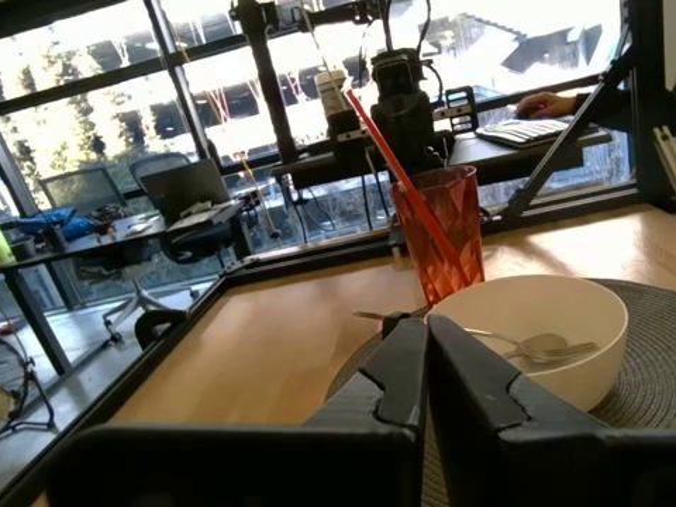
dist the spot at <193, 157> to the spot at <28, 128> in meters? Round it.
1.2

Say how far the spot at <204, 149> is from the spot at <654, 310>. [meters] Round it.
3.3

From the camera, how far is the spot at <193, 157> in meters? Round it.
3.4

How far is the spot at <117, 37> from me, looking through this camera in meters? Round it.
3.2

